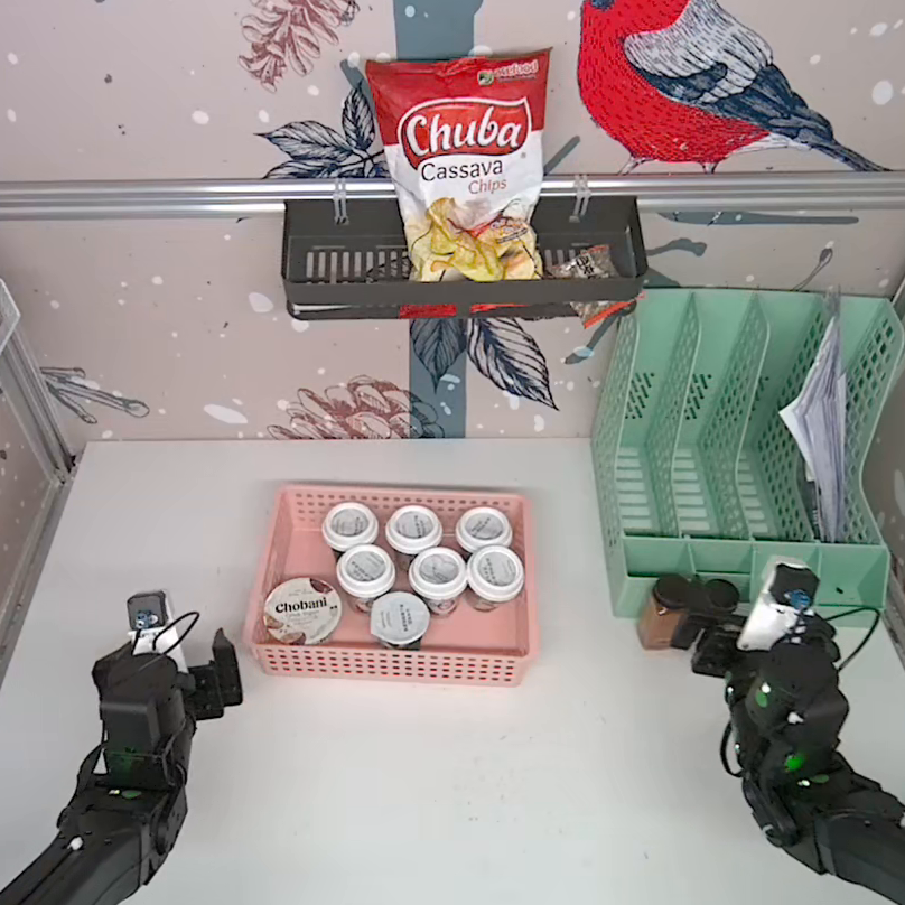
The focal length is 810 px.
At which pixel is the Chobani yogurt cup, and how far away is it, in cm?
(302, 610), 99.3 cm
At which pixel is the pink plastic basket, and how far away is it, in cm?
(363, 582), 99.7 cm
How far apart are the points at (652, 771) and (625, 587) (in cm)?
21.7
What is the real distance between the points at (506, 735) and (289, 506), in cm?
41.5
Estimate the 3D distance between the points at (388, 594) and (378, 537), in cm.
8.9
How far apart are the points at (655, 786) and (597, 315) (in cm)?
53.8
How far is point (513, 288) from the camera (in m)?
0.895
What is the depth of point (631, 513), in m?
1.172
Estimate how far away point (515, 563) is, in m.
1.007
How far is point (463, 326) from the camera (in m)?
1.142
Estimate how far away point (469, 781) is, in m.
0.913
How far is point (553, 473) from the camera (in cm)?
122.0
